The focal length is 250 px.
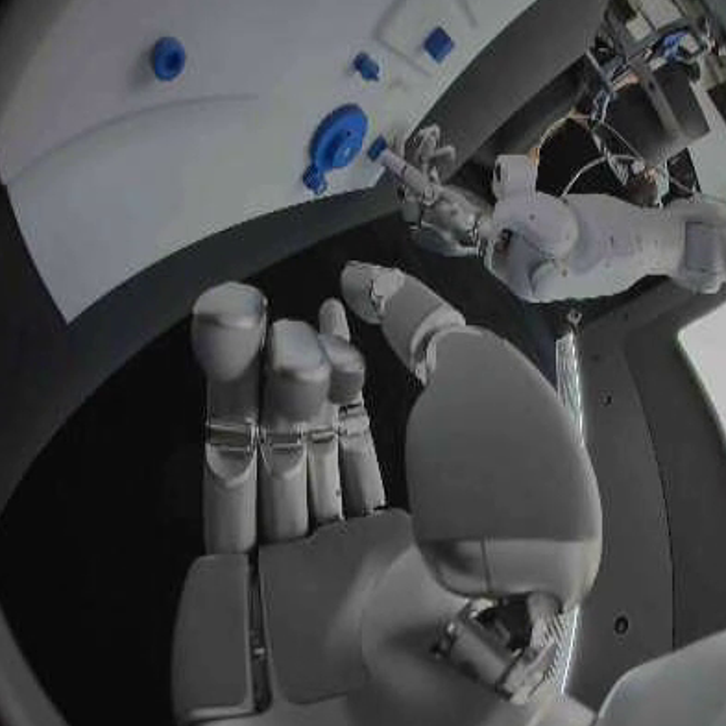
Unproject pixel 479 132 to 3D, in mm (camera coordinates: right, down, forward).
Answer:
(273, -456, 468)

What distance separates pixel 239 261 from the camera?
27.3 centimetres

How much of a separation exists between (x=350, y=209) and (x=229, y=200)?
10.44 inches

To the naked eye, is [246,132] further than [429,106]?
No

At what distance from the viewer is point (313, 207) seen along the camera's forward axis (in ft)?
1.014

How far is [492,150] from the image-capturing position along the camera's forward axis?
963 millimetres

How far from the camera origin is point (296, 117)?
0.502ft

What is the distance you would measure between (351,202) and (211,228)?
0.257 m

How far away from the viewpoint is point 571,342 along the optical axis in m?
2.350

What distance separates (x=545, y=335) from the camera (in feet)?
7.661

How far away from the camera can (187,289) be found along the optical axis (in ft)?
0.751

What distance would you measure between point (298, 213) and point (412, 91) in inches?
7.12

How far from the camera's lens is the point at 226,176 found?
152mm

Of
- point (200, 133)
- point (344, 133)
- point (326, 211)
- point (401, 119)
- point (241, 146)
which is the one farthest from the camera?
point (326, 211)

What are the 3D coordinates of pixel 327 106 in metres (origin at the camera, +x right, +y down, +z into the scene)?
(-0.032, -0.168, 0.163)

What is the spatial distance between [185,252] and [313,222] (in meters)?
0.198

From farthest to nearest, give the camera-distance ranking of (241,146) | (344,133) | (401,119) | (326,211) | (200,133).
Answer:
(326,211) → (401,119) → (344,133) → (241,146) → (200,133)

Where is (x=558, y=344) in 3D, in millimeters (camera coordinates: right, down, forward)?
(2436, -196, 2513)

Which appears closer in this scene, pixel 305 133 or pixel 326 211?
pixel 305 133

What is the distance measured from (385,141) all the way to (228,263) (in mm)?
222

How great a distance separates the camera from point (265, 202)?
0.213 meters

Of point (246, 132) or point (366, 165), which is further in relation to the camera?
point (366, 165)

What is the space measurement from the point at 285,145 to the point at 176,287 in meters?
0.154
